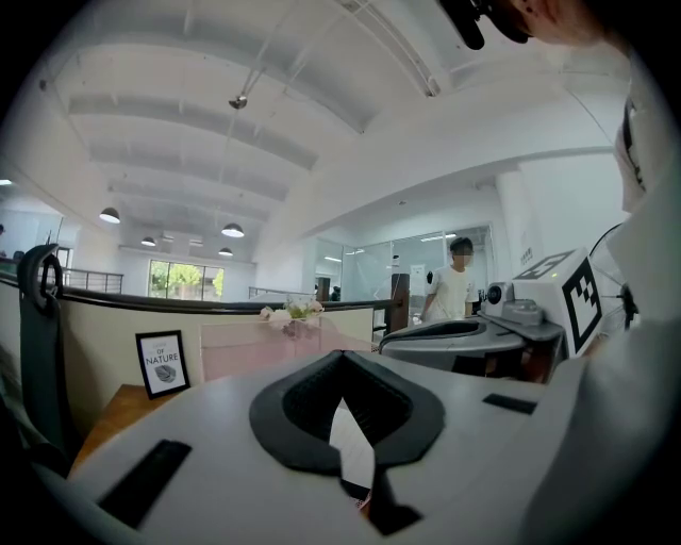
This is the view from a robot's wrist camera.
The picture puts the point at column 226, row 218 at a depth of 4.3 m.
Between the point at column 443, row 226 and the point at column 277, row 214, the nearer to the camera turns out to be the point at column 443, row 226.
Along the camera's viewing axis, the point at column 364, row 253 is 4.5 m out.
